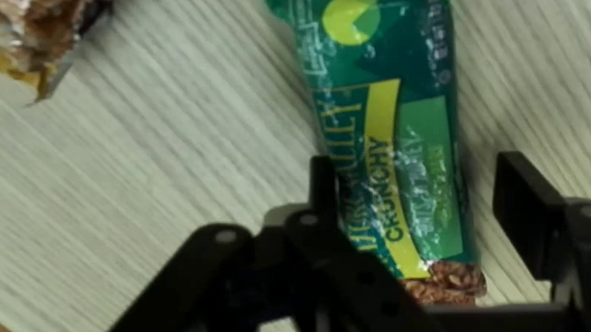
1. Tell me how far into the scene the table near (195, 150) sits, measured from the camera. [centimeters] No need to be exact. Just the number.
18
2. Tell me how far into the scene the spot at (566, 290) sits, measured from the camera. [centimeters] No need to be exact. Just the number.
11
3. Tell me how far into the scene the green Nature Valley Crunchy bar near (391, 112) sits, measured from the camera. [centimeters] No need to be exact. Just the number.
15
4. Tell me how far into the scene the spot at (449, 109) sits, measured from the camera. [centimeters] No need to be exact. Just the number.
15
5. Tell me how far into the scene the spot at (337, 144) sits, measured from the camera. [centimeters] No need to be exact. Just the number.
15
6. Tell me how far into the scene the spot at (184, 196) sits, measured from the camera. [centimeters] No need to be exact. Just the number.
19
